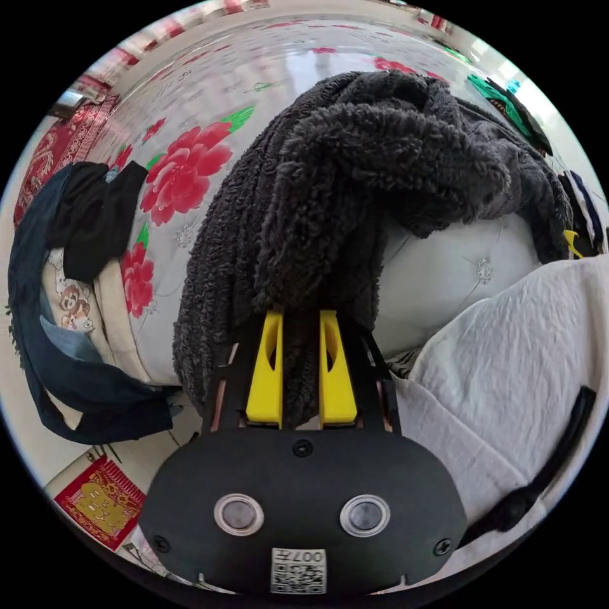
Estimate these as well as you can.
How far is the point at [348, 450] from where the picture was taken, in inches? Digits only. 1.8
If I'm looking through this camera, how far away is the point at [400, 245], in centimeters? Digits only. 15.0
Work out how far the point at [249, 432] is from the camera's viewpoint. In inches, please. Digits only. 1.9
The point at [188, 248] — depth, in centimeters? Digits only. 19.0
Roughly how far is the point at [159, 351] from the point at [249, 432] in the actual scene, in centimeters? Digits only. 26.2
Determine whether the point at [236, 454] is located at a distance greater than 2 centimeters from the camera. yes
